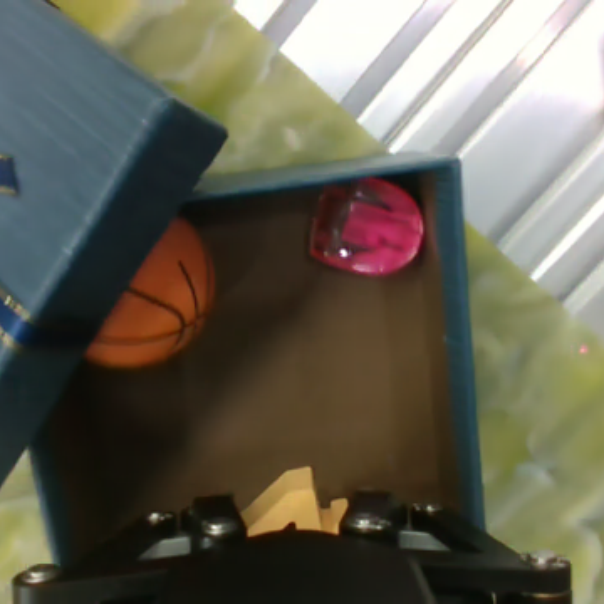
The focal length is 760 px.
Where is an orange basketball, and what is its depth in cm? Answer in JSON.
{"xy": [155, 324], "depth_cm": 24.9}
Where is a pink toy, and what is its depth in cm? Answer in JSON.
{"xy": [366, 235], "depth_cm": 28.8}
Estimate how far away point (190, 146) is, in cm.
20.6
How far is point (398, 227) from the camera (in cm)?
28.5
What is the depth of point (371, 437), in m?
0.325
